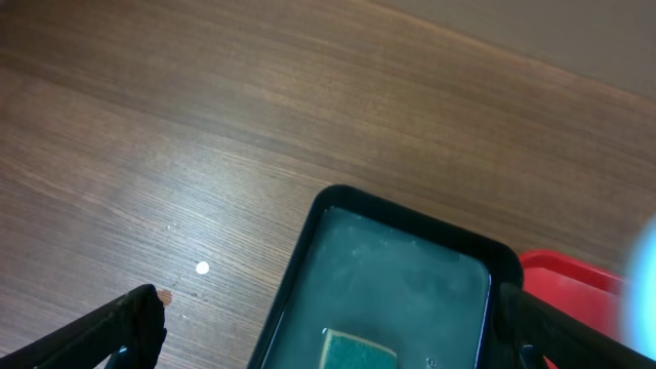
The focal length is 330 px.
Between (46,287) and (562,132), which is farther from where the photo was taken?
(562,132)

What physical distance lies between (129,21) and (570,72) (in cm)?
54.6

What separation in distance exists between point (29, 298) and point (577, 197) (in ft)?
1.73

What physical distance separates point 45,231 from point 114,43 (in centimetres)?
22.1

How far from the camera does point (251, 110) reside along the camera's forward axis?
360 millimetres

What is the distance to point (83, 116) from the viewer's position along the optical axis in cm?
34.1

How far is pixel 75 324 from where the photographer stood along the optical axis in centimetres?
7.0

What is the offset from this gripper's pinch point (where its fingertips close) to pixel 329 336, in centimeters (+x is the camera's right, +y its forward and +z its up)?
(0.2, 16.6, -8.6)

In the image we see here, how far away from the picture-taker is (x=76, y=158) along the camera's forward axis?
0.32 m

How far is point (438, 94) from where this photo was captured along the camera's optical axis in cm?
38.7

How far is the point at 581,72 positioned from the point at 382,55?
25.4 centimetres

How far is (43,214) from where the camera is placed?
0.30 metres

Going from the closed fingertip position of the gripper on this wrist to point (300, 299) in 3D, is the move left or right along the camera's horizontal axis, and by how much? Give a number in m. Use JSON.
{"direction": "left", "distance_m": 0.023}

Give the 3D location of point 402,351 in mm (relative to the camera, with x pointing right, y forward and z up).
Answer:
(63, 280, -141)

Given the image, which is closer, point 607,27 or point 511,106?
point 511,106

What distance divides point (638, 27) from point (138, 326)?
25.16 inches

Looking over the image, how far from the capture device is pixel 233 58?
0.38m

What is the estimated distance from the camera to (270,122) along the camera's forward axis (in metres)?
0.36

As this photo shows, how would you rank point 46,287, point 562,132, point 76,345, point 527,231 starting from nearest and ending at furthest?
point 76,345 < point 46,287 < point 527,231 < point 562,132

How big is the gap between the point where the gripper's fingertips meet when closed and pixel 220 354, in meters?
0.22

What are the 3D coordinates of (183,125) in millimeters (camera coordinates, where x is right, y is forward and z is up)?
(-151, 346, 62)

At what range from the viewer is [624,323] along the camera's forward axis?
0.992 feet

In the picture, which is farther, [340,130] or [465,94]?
[465,94]

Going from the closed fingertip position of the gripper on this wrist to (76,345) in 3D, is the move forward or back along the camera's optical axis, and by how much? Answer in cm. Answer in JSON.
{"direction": "back", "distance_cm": 3.0}

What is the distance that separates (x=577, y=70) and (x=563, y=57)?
23mm

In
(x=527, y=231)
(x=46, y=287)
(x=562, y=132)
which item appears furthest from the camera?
(x=562, y=132)

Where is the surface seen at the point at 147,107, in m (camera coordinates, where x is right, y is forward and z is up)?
(-0.193, 0.351, 0.083)
